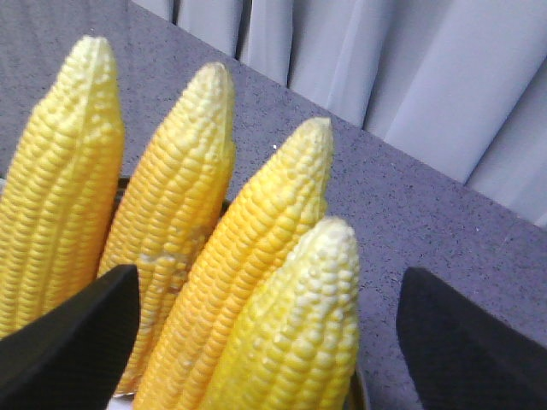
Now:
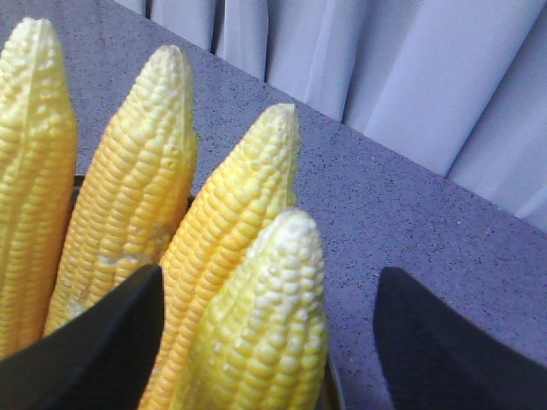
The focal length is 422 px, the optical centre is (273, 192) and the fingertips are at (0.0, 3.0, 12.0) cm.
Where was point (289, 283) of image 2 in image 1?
[327, 285]
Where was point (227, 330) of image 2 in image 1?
[267, 327]
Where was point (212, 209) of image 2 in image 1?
[249, 214]
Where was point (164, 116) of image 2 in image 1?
[207, 127]
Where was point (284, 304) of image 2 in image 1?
[322, 304]
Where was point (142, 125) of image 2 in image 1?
[187, 135]
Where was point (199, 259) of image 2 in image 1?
[236, 259]
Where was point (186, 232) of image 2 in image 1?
[224, 234]
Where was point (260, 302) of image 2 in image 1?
[300, 302]
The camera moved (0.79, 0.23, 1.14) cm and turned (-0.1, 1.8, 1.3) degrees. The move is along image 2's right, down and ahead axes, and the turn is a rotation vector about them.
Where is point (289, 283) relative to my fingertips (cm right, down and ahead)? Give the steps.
Match in image 1: (327, 285)
Lens distortion: small
Corrected for the turn = (327, 285) rotated by (0.1, -1.8, -1.3) degrees = (316, 283)
Disparity in x = 316 - 289 = 27 px
Pixels from centre = 316 - 273 = 43 px
Depth = (focal length * move right - pixels from centre * move ahead) / disparity = (422 * 0.79 - 43 * 1.14) / 27 = (333.38 - 49.02) / 27 = 284.36 / 27 = 10.5 cm
Right of the camera = (x - centre x) * depth / focal length = (289 - 273) * 10.5 / 422 = 0.4 cm
Down from the camera = (y - centre y) * depth / focal length = (283 - 192) * 10.5 / 422 = 2.3 cm
From the fingertips = (right, down, depth) - fingertips = (0.4, 2.3, 10.5) - (0.0, 3.0, 12.0) = (0.4, -0.7, -1.5) cm
Between the fingers? maybe
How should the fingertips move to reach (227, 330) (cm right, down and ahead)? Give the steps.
Match in image 1: (267, 327)
Lens distortion: small
Corrected for the turn = (267, 327) rotated by (0.1, -1.8, -1.3) degrees = (257, 327)
Disparity in x = 257 - 227 = 30 px
Pixels from centre = 257 - 273 = -16 px
Depth = (focal length * move right - pixels from centre * move ahead) / disparity = (422 * 0.79 - (-16) * 1.14) / 30 = (333.38 - (-18.24)) / 30 = 351.62 / 30 = 11.7 cm
Right of the camera = (x - centre x) * depth / focal length = (227 - 273) * 11.7 / 422 = -1.3 cm
Down from the camera = (y - centre y) * depth / focal length = (330 - 192) * 11.7 / 422 = 3.8 cm
From the fingertips = (right, down, depth) - fingertips = (-1.3, 3.8, 11.7) - (0.0, 3.0, 12.0) = (-1.3, 0.8, -0.3) cm
Between the fingers? yes
